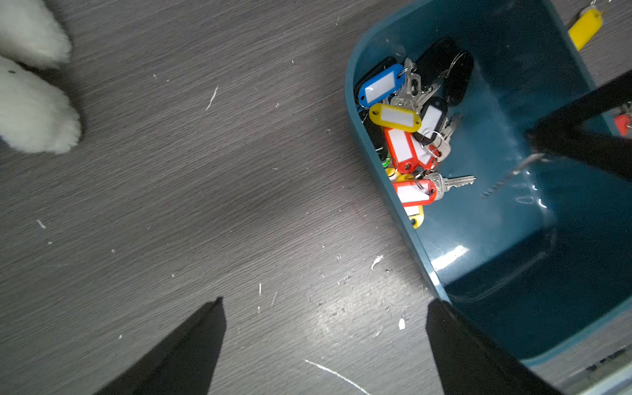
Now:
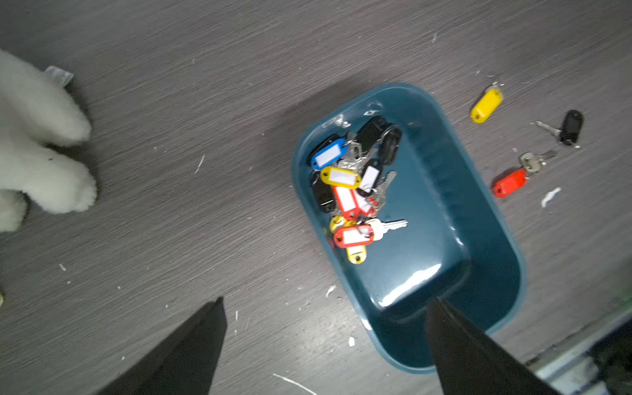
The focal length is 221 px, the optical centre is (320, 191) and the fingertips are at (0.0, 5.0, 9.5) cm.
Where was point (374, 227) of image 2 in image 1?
[435, 183]
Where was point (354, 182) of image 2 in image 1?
[412, 123]
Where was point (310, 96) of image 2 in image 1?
[354, 14]
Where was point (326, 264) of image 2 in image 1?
[371, 228]
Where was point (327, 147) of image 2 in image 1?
[379, 75]
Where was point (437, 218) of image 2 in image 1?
[514, 174]
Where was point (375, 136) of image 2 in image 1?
[439, 66]
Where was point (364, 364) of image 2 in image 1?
[416, 352]
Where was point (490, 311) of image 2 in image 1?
[595, 293]
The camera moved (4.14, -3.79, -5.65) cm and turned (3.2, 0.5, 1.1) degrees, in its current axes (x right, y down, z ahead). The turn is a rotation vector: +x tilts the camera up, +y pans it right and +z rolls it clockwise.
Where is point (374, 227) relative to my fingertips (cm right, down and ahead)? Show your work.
Match in image 1: (435, 183)
Lens distortion: small
Corrected for the turn = (435, 183) rotated by (-3.2, -0.5, -1.1) degrees = (432, 193)
Disparity in x = 432 − 374 = 58 px
Pixels from centre = 432 − 320 = 112 px
Depth = (focal length × move right − pixels from centre × move ahead) / disparity = (221 × 4.14 − 112 × (-5.65)) / 58 = (914.94 − (-632.8)) / 58 = 1547.74 / 58 = 26.7 cm
Right of the camera ≈ 6.5 cm
Down from the camera ≈ 4.1 cm
Offset = (right, down, depth) − fingertips = (6.5, 4.1, 26.7) − (0.0, 5.0, 9.5) = (6.5, -0.9, 17.2) cm
Would the fingertips close on that exact spot? no
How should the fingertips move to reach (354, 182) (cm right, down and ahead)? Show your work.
Match in image 1: (412, 123)
Lens distortion: small
Corrected for the turn = (412, 123) rotated by (-3.2, -0.5, -1.1) degrees = (407, 135)
Disparity in x = 407 − 354 = 53 px
Pixels from centre = 407 − 320 = 87 px
Depth = (focal length × move right − pixels from centre × move ahead) / disparity = (221 × 4.14 − 87 × (-5.65)) / 53 = (914.94 − (-491.55)) / 53 = 1406.49 / 53 = 26.5 cm
Right of the camera = (x − centre x) × depth / focal length = (354 − 320) × 26.5 / 221 = 4.1 cm
Down from the camera = (y − centre y) × depth / focal length = (182 − 191) × 26.5 / 221 = -1.1 cm
Offset = (right, down, depth) − fingertips = (4.1, -1.1, 26.5) − (0.0, 5.0, 9.5) = (4.1, -6.1, 17.0) cm
Would the fingertips close on that exact spot? no
